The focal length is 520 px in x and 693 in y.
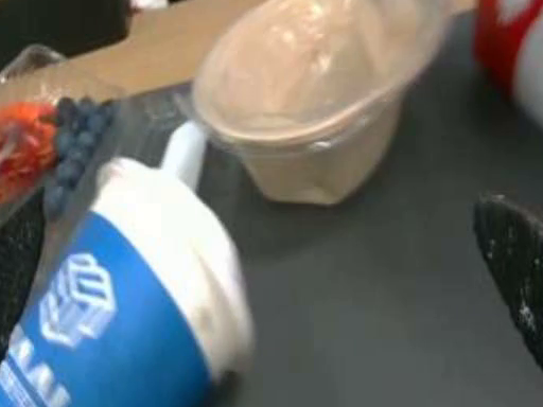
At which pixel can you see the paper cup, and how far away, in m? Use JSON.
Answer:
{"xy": [106, 348], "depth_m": 0.198}

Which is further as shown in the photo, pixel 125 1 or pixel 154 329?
pixel 125 1

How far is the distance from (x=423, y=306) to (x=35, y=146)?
0.317 m

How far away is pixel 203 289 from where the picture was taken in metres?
0.220

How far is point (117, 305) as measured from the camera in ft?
0.671

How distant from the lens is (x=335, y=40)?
0.417 meters

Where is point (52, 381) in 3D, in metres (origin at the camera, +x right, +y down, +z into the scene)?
(-0.082, 0.050, 0.187)

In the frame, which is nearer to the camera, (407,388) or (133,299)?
(133,299)

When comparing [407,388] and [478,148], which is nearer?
[407,388]

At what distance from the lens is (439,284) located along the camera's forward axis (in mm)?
284

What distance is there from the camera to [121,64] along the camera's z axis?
61.0cm

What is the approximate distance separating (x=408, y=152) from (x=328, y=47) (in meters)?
0.096

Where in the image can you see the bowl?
(318,94)

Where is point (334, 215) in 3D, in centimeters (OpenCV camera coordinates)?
(3.9, 0.6, 33.9)

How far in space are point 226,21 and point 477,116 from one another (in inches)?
13.63

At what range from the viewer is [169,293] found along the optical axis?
21.3 centimetres

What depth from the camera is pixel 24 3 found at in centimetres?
62.0

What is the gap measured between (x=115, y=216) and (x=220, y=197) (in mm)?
155

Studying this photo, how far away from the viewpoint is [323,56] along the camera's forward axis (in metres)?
0.417
